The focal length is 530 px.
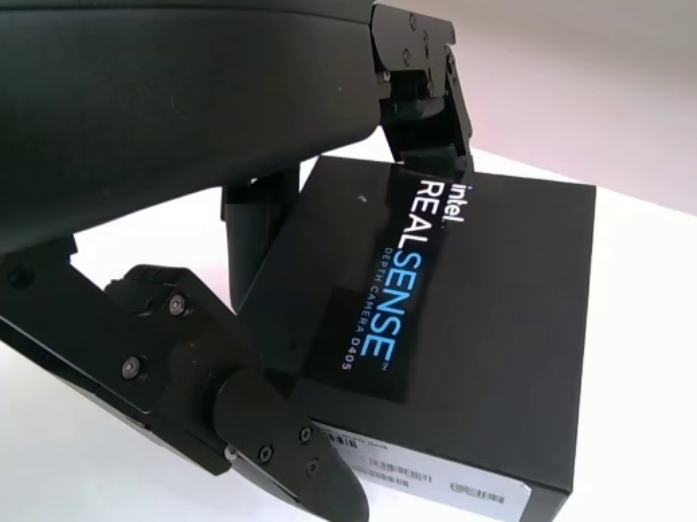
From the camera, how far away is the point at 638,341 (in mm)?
321

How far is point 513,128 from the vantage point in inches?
19.59

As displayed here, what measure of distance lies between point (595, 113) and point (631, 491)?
330 mm

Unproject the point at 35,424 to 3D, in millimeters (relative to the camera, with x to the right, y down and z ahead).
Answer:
(-129, 67, 213)

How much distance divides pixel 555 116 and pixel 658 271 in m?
0.18

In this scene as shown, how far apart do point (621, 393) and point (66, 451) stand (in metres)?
0.27

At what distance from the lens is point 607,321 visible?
329 millimetres

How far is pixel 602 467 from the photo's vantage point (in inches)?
9.91

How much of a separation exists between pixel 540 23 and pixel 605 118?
100 mm

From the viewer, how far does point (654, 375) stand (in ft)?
1.00

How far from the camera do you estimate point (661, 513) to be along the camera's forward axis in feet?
0.79

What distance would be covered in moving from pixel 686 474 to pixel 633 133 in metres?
0.30

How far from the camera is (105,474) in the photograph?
0.20 metres

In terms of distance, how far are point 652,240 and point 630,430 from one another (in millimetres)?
174

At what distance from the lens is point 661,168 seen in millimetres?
466

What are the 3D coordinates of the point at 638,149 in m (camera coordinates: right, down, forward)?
(0.254, -0.098, 0.463)

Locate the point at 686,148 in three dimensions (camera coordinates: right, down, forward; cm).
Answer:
(28.6, -9.6, 44.9)

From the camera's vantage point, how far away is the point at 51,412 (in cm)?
21.8
